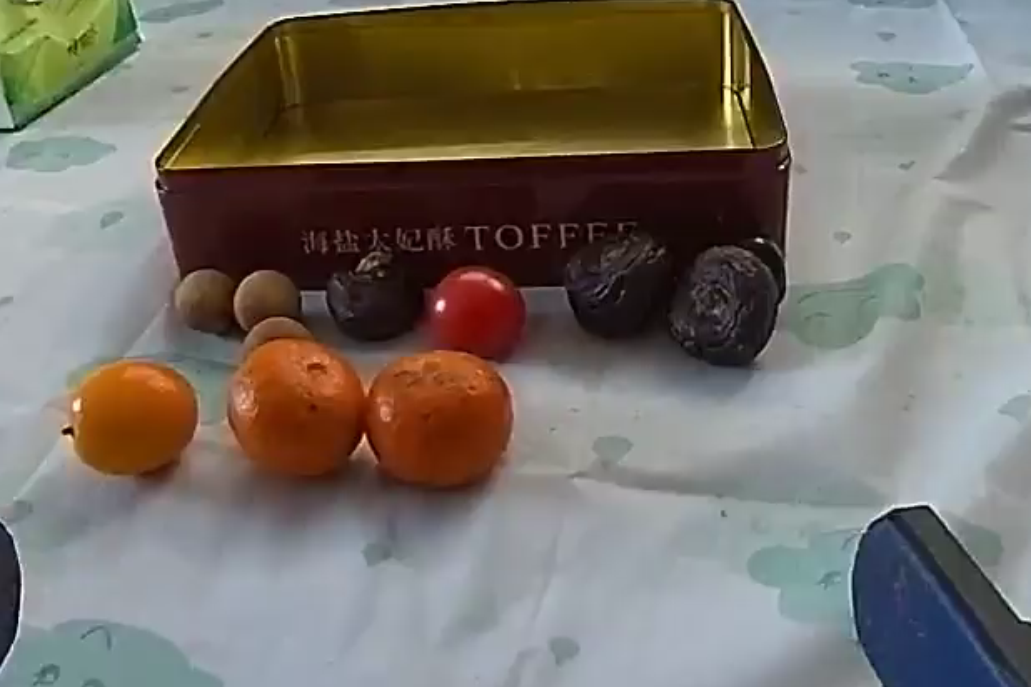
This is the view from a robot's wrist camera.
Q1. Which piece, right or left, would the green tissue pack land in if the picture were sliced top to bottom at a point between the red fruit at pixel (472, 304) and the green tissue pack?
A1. Left

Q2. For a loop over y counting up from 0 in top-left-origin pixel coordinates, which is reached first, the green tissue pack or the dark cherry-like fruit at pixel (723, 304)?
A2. The green tissue pack

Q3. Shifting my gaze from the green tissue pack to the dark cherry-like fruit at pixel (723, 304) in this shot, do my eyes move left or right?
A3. Right

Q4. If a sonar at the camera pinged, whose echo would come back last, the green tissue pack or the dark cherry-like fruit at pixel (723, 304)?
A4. The green tissue pack

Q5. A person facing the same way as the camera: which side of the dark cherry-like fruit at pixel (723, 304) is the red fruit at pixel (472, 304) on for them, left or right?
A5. Left

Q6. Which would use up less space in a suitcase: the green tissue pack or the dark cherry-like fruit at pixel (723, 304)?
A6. The dark cherry-like fruit

